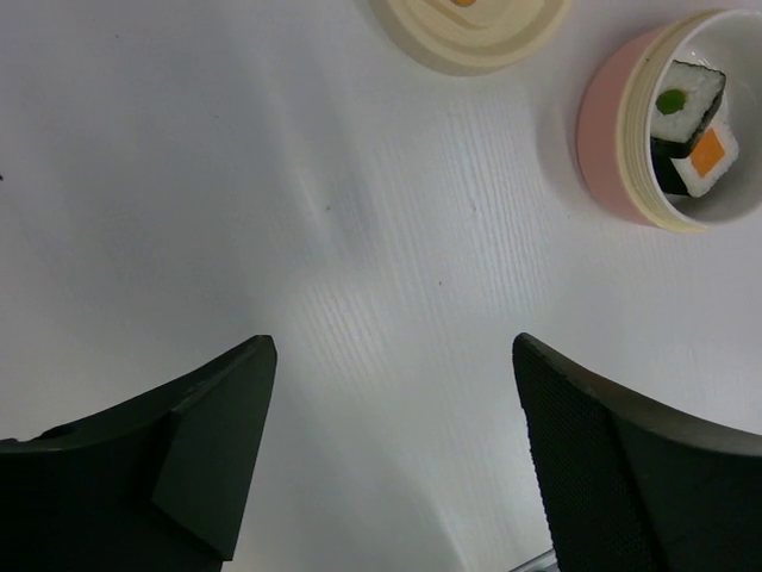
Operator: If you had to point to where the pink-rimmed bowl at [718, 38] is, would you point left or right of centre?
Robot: right
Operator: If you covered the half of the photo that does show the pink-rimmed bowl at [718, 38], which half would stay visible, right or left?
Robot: left
